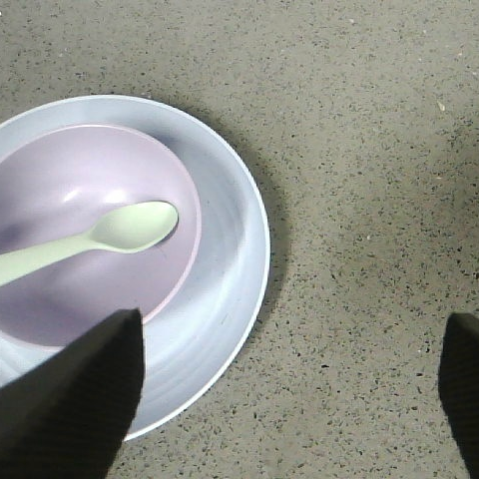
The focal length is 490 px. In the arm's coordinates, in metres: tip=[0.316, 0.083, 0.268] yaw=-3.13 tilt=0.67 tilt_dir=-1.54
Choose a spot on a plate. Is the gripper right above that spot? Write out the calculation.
Plate: at (199, 333)
Going straight down, the gripper lands at: (293, 366)
Error right in the image ≈ -0.060 m
Error up in the image ≈ 0.019 m
Image right, in the arm's axes = (cos(yaw), sin(yaw)) = (cos(-3.13), sin(-3.13)) = (-1.000, -0.012)
Image up, in the arm's axes = (-sin(yaw), cos(yaw)) = (0.012, -1.000)
Move = error right · image right + error up · image up = -0.060 · (-1.000, -0.012) + 0.019 · (0.012, -1.000) = (0.060, -0.018) m
New position = tip + move = (0.316, 0.083) + (0.060, -0.018) = (0.376, 0.065) m
Distance to move = √(0.060² + (-0.018)²) = 0.063 m
Lined up (within 0.02 m)? 0.063 ≥ 0.02, so no
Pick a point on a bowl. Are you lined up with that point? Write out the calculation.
Bowl: at (79, 172)
Going straight down, the gripper lands at: (293, 366)
Error right in the image ≈ -0.147 m
Error up in the image ≈ 0.122 m
Image right, in the arm's axes = (cos(yaw), sin(yaw)) = (cos(-3.13), sin(-3.13)) = (-1.000, -0.012)
Image up, in the arm's axes = (-sin(yaw), cos(yaw)) = (0.012, -1.000)
Move = error right · image right + error up · image up = -0.147 · (-1.000, -0.012) + 0.122 · (0.012, -1.000) = (0.148, -0.120) m
New position = tip + move = (0.316, 0.083) + (0.148, -0.120) = (0.464, -0.037) m
Distance to move = √(0.148² + (-0.120)²) = 0.191 m
Lined up (within 0.02 m)? 0.191 ≥ 0.02, so no
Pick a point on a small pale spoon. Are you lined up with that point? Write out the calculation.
Small pale spoon: at (136, 227)
Going straight down, the gripper lands at: (293, 366)
Error right in the image ≈ -0.103 m
Error up in the image ≈ 0.084 m
Image right, in the arm's axes = (cos(yaw), sin(yaw)) = (cos(-3.13), sin(-3.13)) = (-1.000, -0.012)
Image up, in the arm's axes = (-sin(yaw), cos(yaw)) = (0.012, -1.000)
Move = error right · image right + error up · image up = -0.103 · (-1.000, -0.012) + 0.084 · (0.012, -1.000) = (0.104, -0.083) m
New position = tip + move = (0.316, 0.083) + (0.104, -0.083) = (0.420, 0.000) m
Distance to move = √(0.104² + (-0.083)²) = 0.133 m
Lined up (within 0.02 m)? 0.133 ≥ 0.02, so no
